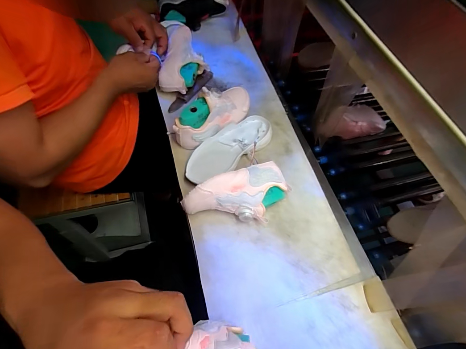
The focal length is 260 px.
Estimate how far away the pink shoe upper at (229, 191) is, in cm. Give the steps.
Opposite edges: (186, 212), (287, 184)
Actual size ≈ 18.3 cm
Apparent size = √((287 − 186)² + (212 − 184)²) = 105 px
Distance from the camera = focal length × actual size / apparent size = 260 × 18.3 / 105 = 45.3 cm
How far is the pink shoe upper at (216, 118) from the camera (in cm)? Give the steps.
Opposite edges: (173, 133), (246, 90)
Actual size ≈ 17.7 cm
Apparent size = √((246 − 173)² + (133 − 90)²) = 85 px
Distance from the camera = focal length × actual size / apparent size = 260 × 17.7 / 85 = 54.1 cm
